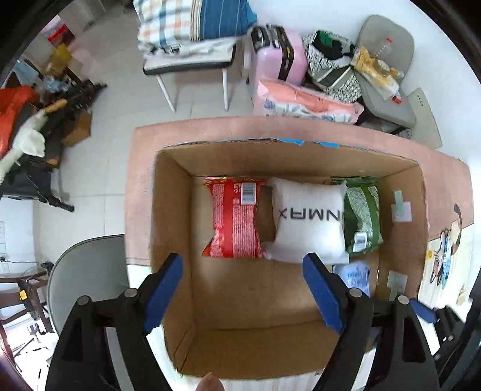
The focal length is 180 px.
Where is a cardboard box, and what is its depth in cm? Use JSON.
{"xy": [231, 311], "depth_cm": 24.6}
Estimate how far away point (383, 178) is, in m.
0.254
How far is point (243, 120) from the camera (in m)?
0.279
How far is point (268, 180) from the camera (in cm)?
24.7
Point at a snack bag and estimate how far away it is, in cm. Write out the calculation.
Pixel: (234, 196)
Opposite edges: (233, 257), (234, 178)
Span in pixels = sqrt((234 - 233)^2 + (257 - 178)^2) = 79 px
True span ≈ 10.1 cm
Distance from the camera = focal length * true span / span in pixels = 180 * 10.1 / 79 = 23.0 cm
